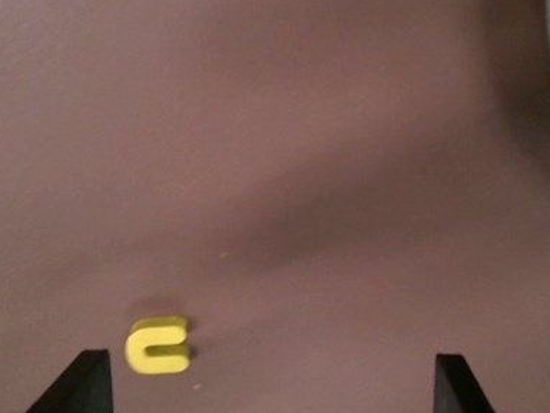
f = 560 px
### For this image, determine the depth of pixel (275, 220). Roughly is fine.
That's 22cm.

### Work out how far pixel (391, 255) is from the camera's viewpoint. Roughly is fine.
23cm, roughly.

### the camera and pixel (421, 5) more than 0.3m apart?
No.

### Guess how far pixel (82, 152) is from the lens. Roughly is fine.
The depth is 21cm.

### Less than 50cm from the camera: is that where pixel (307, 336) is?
Yes.

